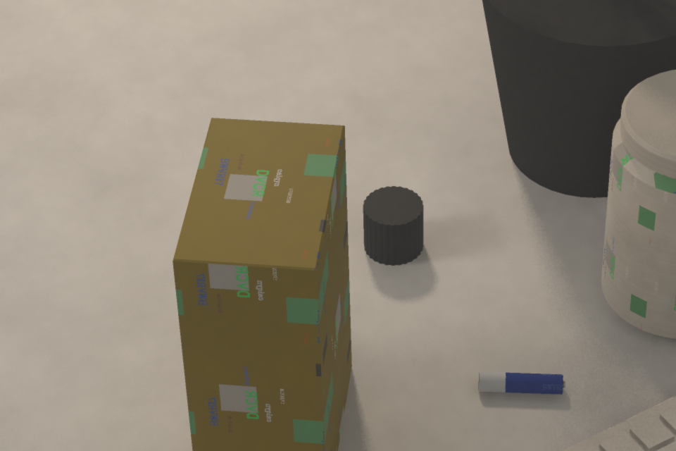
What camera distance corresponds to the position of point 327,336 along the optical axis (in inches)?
39.02

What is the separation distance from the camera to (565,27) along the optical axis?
3.709 feet

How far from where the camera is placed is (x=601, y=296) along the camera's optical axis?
3.782ft

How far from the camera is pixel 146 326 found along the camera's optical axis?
114.4 cm

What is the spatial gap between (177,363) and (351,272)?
0.382ft

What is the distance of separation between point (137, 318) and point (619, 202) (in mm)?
271

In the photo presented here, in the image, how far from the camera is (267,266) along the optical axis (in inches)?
36.74

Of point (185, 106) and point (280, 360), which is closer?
point (280, 360)

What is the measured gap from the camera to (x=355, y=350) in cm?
112.6

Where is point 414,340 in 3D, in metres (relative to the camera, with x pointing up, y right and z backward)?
(-0.062, 0.041, -1.131)

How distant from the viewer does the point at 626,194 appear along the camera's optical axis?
3.537 feet

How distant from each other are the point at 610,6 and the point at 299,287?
302 mm

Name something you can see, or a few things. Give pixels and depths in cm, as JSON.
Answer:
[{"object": "cap", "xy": [393, 225], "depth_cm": 115.6}]

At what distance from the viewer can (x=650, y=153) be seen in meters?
1.052

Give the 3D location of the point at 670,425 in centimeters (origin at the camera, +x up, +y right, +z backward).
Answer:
(-10.1, 16.8, -105.8)

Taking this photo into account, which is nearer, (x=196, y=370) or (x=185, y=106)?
(x=196, y=370)

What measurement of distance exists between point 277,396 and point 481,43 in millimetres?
412

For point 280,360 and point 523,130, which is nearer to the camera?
point 280,360
